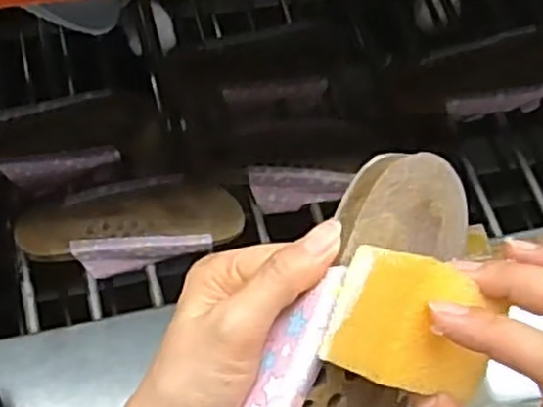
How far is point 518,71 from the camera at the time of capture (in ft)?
3.20

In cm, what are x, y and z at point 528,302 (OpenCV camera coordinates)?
(9.0, 3.6, 25.3)

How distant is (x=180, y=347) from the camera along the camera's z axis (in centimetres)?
27.6

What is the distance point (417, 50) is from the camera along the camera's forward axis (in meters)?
0.97

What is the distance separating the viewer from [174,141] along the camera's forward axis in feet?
2.71

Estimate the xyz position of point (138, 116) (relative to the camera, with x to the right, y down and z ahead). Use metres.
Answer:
(-0.154, -0.096, 0.822)

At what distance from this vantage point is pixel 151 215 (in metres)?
0.74

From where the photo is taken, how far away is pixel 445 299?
0.24 metres

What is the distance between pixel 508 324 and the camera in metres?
0.23

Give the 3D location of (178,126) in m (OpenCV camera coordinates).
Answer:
(-0.108, -0.085, 0.825)

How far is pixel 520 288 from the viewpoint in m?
0.25

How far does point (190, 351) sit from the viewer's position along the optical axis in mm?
272
